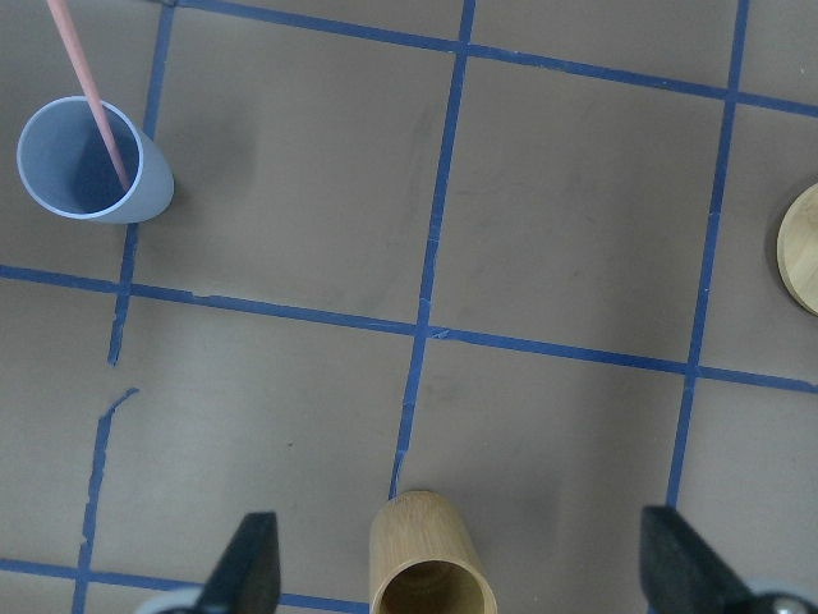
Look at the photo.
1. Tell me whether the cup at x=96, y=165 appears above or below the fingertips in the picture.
Above
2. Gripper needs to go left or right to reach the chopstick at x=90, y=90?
Left
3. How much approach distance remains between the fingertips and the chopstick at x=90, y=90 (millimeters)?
217 mm
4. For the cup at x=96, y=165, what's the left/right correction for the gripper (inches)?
Left 10.1 in
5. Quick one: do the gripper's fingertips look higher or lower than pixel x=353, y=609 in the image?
Higher
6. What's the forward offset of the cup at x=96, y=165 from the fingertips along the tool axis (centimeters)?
30.9 cm
